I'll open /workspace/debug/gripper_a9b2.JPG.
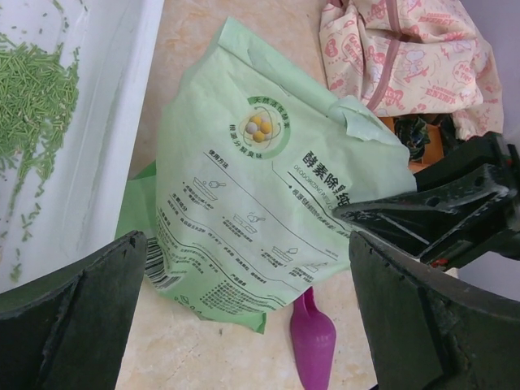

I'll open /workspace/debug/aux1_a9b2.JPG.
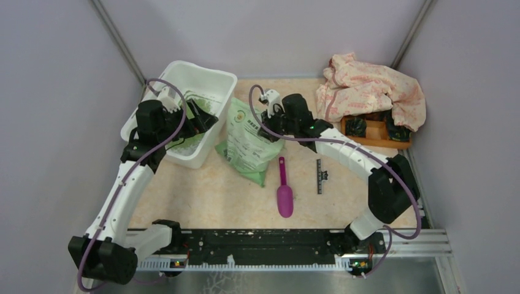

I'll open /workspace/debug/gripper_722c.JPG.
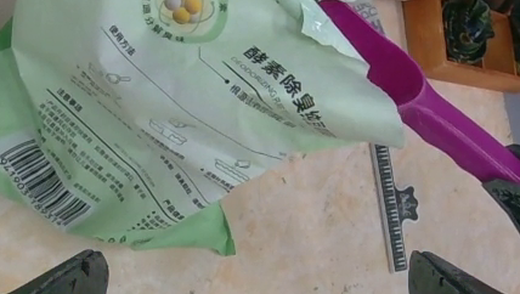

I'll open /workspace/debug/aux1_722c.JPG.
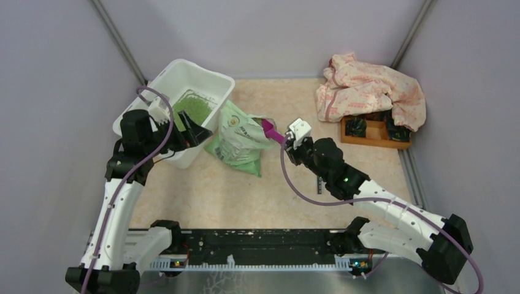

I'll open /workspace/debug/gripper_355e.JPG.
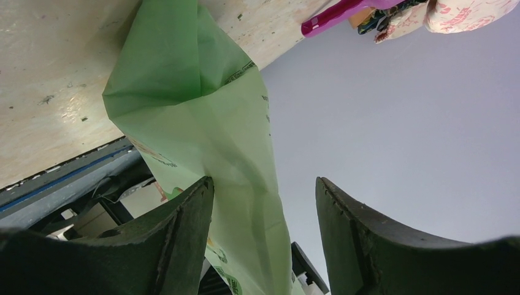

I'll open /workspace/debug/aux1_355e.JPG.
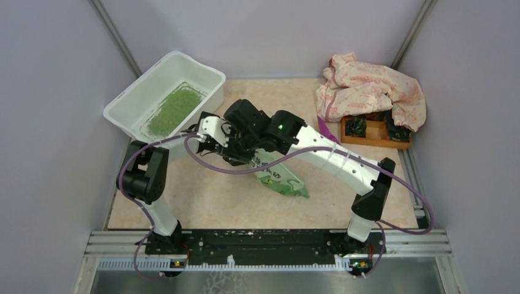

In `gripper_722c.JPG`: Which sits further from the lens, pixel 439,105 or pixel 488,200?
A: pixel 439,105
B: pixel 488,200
B
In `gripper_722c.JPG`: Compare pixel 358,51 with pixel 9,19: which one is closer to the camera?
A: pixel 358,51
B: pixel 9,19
A
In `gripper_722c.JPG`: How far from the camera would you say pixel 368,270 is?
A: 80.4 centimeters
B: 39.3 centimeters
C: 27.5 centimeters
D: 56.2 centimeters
D
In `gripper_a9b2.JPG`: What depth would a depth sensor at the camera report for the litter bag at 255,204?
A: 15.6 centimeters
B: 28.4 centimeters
B
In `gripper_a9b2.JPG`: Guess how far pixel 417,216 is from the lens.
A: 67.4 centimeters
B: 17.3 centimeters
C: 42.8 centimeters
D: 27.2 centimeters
D
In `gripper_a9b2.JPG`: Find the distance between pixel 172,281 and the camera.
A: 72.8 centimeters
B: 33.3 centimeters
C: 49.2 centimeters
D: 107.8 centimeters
B
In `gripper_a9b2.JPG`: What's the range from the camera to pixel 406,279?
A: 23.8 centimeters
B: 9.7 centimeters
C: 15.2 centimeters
B
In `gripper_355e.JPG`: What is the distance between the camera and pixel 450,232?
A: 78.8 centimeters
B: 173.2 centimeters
A
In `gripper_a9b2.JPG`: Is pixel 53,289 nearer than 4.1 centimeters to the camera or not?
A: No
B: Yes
A
